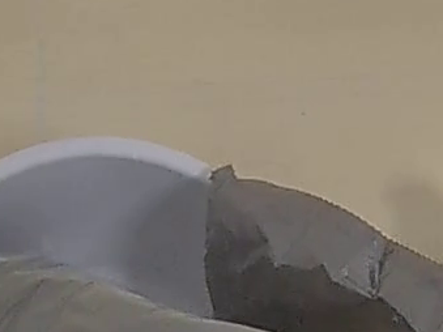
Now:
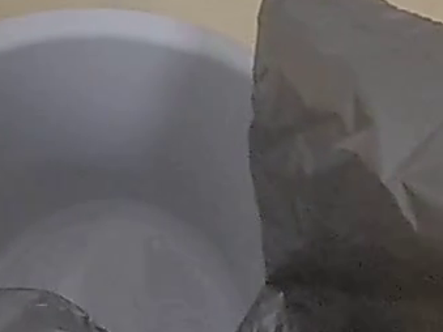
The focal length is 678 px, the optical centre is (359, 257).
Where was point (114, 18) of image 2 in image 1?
[47, 148]
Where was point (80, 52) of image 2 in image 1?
[33, 176]
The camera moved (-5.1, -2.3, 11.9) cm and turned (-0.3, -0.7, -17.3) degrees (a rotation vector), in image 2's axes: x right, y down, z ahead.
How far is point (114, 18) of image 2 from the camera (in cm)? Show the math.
In image 1: (47, 148)
Lens distortion: too large to triangulate
Depth ~ 22.1 cm
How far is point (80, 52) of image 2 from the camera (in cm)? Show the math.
In image 1: (33, 176)
Lens distortion: too large to triangulate
Depth ~ 22.7 cm
